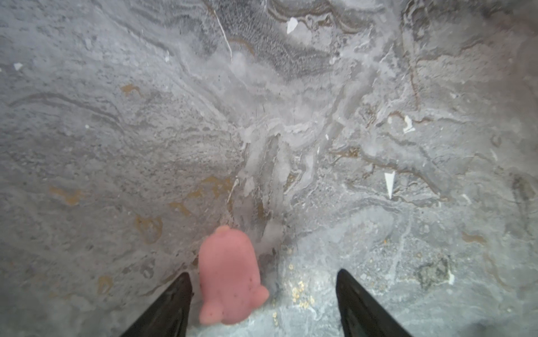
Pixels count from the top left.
Left or right: where is the pink pig at <234, 293> relative to the jaws?
[1] right
[2] left
=> 2
